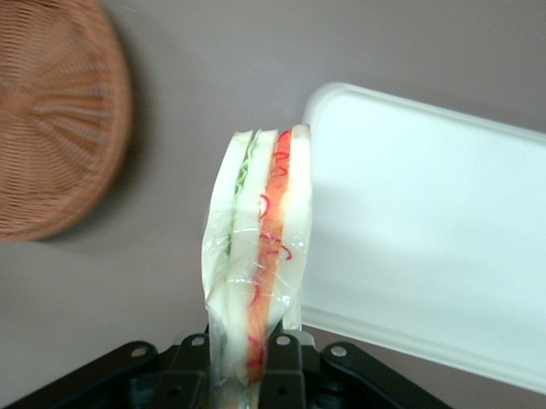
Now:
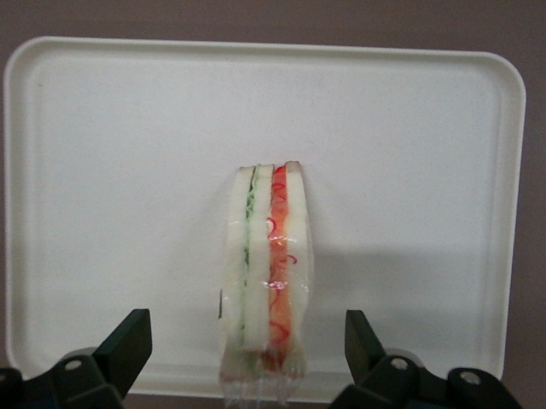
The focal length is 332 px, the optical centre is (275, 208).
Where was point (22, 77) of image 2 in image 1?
[316, 104]
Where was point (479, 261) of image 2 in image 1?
out of view
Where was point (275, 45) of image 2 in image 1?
[504, 123]
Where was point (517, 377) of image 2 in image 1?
out of view
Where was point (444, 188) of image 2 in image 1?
out of view
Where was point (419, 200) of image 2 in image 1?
out of view
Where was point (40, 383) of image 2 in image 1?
on the gripper
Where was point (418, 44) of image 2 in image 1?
out of view
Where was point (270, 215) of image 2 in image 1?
moved
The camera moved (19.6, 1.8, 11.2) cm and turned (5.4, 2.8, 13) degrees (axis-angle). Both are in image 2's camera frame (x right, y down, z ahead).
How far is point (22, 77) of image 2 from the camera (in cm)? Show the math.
Match in image 1: (316, 104)
Lens distortion: small
Without the rotation = (316, 104) rotated by (-5.4, -2.8, -13) degrees = (279, 133)
Disparity in x = 279 - 22 = 257 px
Pixels from centre = 279 - 275 = 4 px
Depth = (focal length · move right - pixels from centre · move ahead) / disparity = (332 · 19.6 - 4 · 11.2) / 257 = (6507.2 - 44.8) / 257 = 6462.4 / 257 = 25.1 cm
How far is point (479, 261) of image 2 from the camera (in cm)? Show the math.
Match in image 1: out of view, so can't triangulate
Estimated depth ≈ 25.4 cm
